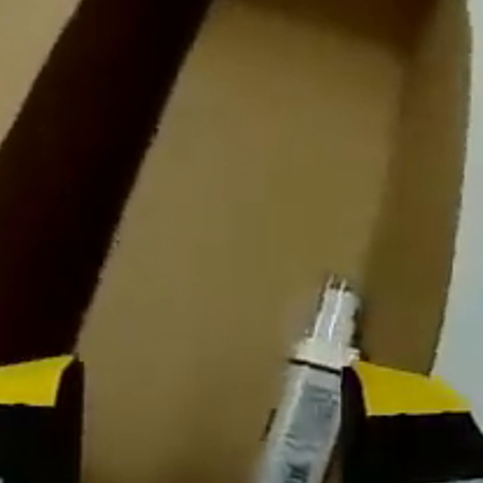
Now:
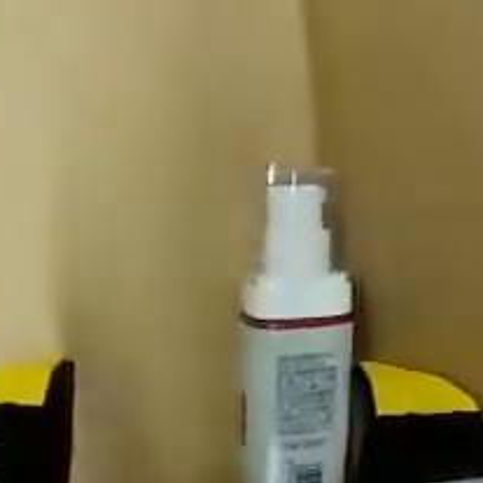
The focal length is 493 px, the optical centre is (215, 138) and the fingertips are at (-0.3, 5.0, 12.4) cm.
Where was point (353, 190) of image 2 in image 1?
[378, 305]
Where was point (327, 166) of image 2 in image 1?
[369, 291]
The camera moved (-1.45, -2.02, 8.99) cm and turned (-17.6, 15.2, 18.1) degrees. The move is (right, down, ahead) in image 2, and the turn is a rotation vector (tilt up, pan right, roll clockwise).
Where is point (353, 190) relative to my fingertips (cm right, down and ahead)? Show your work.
In image 1: (378, 305)
Lens distortion: too large to triangulate
Depth by eye ≈ 13.2 cm
Right of the camera = (x - centre x) · depth / focal length = (353 - 215) · 13.2 / 493 = 3.7 cm
Down from the camera = (y - centre y) · depth / focal length = (190 - 138) · 13.2 / 493 = 1.4 cm
Offset = (right, down, depth) - fingertips = (3.7, 1.4, 13.2) - (-0.3, 5.0, 12.4) = (4.0, -3.6, 0.8) cm
Between the fingers? no
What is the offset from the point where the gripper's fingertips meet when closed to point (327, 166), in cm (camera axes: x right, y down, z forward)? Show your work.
In image 1: (369, 291)
Lens distortion: too large to triangulate
Depth by eye ≈ 14.7 cm
Right of the camera = (x - centre x) · depth / focal length = (327 - 215) · 14.7 / 493 = 3.3 cm
Down from the camera = (y - centre y) · depth / focal length = (166 - 138) · 14.7 / 493 = 0.8 cm
Offset = (right, down, depth) - fingertips = (3.3, 0.8, 14.7) - (-0.3, 5.0, 12.4) = (3.6, -4.2, 2.3) cm
Between the fingers? no
